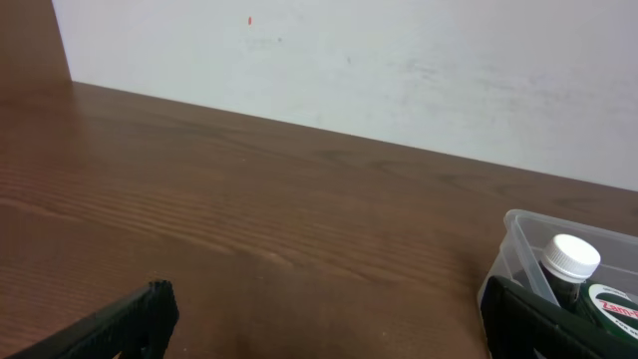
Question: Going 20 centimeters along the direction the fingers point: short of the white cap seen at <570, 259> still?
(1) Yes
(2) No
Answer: 2

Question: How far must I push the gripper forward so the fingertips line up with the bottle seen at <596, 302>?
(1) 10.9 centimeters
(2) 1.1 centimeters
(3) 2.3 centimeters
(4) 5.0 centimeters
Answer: 1

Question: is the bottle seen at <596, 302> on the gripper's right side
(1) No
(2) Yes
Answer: 2

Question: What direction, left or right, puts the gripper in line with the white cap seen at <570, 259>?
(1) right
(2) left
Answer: 1

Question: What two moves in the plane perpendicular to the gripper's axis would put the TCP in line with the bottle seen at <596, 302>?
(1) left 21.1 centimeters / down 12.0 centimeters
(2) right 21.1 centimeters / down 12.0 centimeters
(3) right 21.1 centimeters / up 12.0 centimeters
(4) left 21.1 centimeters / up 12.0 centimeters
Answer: 2

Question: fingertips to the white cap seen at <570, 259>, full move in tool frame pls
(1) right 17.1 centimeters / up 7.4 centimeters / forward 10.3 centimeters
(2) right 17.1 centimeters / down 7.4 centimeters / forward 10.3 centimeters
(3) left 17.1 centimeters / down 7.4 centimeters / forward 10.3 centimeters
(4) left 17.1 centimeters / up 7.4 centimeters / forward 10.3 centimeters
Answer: 2

